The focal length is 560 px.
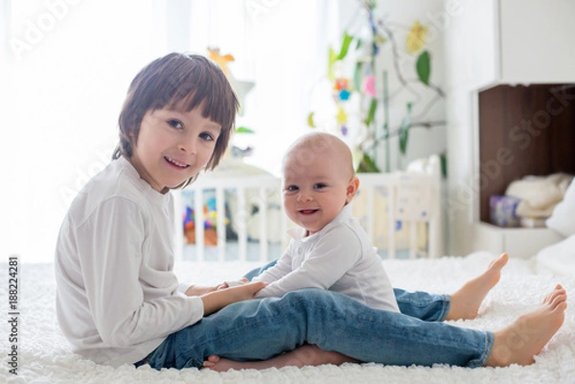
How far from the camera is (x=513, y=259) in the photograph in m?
1.86

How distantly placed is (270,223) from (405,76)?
108 cm

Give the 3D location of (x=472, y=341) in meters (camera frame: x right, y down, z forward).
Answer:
(0.31, 0.25, 0.95)

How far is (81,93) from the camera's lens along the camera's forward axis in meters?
2.35

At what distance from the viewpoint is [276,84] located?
2.81m

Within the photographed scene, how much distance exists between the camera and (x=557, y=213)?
2.01m

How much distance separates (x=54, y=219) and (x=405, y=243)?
157 centimetres

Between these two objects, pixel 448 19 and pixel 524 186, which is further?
pixel 448 19

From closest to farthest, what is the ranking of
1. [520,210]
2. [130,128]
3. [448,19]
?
1. [130,128]
2. [520,210]
3. [448,19]

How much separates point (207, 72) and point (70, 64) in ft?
5.25

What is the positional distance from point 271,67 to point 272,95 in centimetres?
14

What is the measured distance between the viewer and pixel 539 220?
2186 millimetres

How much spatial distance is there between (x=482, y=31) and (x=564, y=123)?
583 mm

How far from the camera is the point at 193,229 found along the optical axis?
256 cm

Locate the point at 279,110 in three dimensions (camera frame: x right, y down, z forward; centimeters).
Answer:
(-4, -40, 281)

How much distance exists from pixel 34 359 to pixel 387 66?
93.3 inches

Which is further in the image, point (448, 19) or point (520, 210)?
point (448, 19)

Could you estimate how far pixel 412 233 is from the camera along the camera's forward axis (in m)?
2.36

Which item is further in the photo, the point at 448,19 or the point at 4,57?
the point at 448,19

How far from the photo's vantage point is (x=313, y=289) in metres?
0.96

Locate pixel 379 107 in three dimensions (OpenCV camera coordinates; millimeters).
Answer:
(476, -441, 2924)

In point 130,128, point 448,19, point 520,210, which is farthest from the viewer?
point 448,19

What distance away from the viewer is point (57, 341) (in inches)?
41.6
